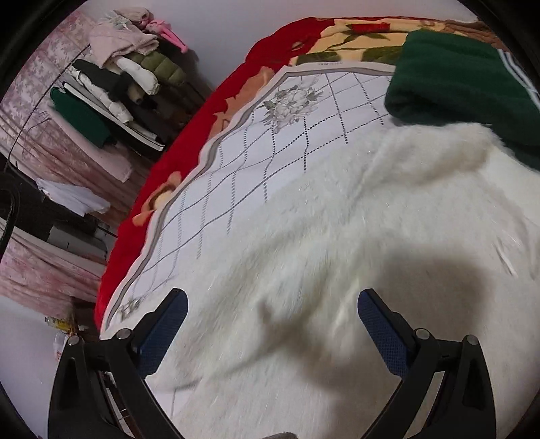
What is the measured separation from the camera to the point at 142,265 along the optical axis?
1.187 feet

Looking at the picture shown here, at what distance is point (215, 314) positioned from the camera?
7.89 inches

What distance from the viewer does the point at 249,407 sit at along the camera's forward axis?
0.151m

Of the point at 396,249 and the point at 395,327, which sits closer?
the point at 395,327

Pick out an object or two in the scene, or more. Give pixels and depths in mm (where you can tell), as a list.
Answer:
- red floral blanket (202, 128): 492 mm
- quilted white bedspread (270, 142)

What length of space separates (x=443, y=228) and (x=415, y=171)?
59 millimetres

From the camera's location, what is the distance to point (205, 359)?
0.193 metres

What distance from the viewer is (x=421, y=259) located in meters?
0.139

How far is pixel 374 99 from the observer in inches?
9.54

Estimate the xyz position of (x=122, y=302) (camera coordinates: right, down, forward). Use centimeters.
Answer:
(-33.7, 16.7, 35.8)

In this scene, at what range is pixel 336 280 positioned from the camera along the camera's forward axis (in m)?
0.165

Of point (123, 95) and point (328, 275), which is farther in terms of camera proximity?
point (123, 95)

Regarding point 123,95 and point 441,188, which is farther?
point 123,95

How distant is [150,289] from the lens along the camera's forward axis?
31.8cm

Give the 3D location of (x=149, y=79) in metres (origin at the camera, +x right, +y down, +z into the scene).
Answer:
(-0.760, -0.926, 0.869)

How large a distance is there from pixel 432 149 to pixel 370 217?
0.339ft

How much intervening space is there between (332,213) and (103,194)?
170.0cm

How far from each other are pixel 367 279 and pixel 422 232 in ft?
0.215
